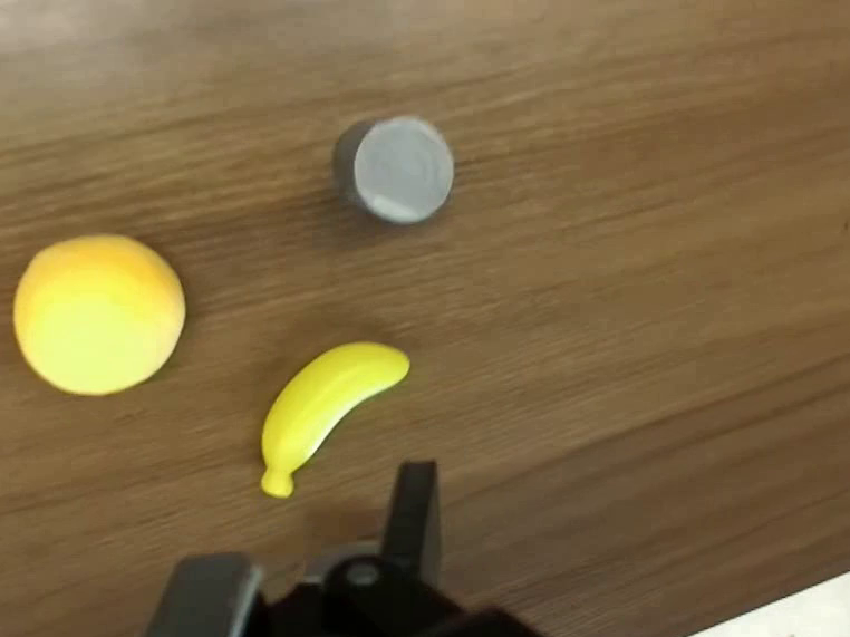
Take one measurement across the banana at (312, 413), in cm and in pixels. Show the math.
Real size ~ 8.4 cm
Edge pixels: (264, 464), (382, 343)
Size in pixels = sqrt((382 - 264)**2 + (464 - 343)**2) = 169 px
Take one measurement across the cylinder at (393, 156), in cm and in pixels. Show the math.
Real size ~ 4.2 cm
Edge pixels: (393, 117), (393, 222)
Size in pixels = 222 - 117 = 105 px
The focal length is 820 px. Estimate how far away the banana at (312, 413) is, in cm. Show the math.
Distance from the camera = focal length * real size / size in pixels = 820 * 8.4 / 169 = 40.8 cm
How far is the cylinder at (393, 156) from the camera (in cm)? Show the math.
Distance from the camera = focal length * real size / size in pixels = 820 * 4.2 / 105 = 32.8 cm
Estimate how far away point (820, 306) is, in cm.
50.1
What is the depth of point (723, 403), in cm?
49.9
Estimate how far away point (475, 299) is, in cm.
42.9
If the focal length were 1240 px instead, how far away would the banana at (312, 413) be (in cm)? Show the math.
Distance from the camera = focal length * real size / size in pixels = 1240 * 8.4 / 169 = 61.6 cm
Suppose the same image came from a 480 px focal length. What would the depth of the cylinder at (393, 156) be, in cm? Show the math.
Distance from the camera = focal length * real size / size in pixels = 480 * 4.2 / 105 = 19.2 cm
